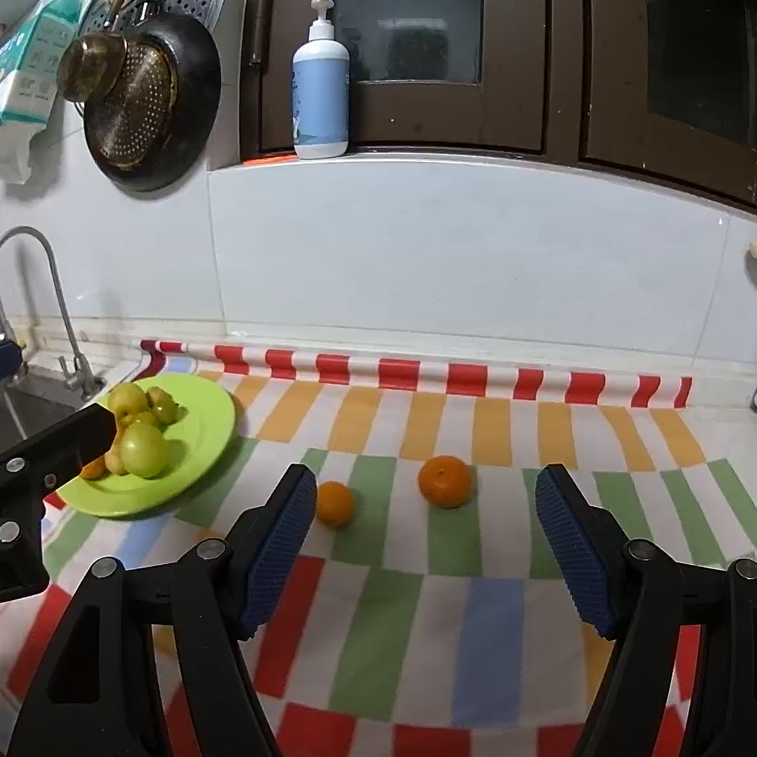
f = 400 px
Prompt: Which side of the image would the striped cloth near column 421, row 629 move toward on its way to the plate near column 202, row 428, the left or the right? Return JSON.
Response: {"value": "left"}

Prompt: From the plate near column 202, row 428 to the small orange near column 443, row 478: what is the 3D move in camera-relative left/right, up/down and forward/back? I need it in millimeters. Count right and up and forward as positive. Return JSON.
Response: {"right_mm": 237, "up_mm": -20, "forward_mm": -61}

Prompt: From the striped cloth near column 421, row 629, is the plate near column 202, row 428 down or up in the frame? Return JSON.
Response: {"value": "up"}

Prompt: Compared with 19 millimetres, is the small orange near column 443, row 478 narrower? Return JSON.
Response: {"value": false}

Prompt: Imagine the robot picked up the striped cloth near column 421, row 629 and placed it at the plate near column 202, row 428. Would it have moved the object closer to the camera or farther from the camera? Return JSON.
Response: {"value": "farther"}

